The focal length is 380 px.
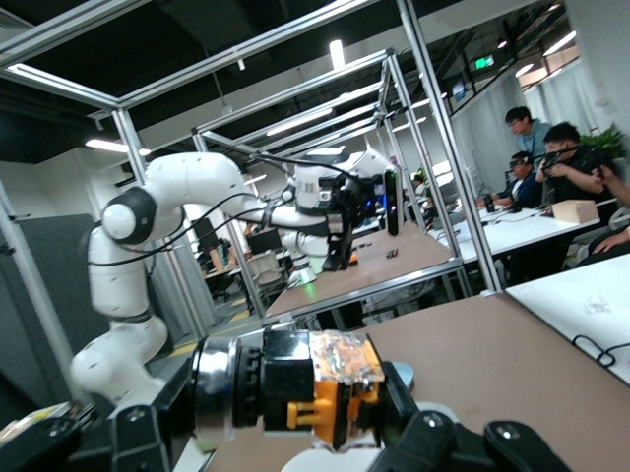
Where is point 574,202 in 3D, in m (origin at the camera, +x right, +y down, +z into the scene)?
(1.346, -0.187, 1.977)

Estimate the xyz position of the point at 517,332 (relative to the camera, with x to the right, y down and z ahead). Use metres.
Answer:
(0.557, 0.266, 1.053)

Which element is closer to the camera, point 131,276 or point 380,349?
point 131,276

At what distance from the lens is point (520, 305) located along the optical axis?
48.36 inches

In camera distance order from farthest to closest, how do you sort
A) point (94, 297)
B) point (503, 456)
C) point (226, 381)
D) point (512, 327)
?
point (512, 327), point (94, 297), point (226, 381), point (503, 456)

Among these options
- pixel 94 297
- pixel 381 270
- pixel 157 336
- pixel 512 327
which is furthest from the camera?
pixel 381 270

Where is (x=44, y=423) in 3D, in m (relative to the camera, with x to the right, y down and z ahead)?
(-0.077, 0.052, 0.106)

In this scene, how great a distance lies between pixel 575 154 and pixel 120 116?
8.736ft

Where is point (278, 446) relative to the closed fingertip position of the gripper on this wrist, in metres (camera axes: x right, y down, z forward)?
(-0.084, 0.445, 0.748)

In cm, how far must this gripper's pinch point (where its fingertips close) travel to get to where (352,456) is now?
49.1

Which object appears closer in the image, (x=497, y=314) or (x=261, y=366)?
(x=261, y=366)

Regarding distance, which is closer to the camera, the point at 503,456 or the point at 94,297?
the point at 503,456

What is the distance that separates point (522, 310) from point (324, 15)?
1.200 m

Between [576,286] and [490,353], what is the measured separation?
1.499ft

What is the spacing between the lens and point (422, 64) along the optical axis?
1316 millimetres

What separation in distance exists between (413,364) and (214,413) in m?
1.053

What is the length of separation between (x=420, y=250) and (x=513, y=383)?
177.7 centimetres

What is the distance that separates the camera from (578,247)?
2.546m

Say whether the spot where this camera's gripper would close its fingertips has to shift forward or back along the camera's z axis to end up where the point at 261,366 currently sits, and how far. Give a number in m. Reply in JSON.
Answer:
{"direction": "back", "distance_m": 0.029}

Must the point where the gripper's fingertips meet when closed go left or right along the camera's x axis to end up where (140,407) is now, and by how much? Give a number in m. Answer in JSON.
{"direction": "left", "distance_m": 0.043}

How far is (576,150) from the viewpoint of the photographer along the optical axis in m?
2.474

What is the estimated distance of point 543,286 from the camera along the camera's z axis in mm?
1300

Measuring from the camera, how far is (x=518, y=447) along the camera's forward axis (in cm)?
9.7

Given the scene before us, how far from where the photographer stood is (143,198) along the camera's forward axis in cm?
73.1

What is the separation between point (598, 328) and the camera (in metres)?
0.940

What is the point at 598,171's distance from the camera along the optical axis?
2207 mm

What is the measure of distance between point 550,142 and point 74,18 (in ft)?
9.441
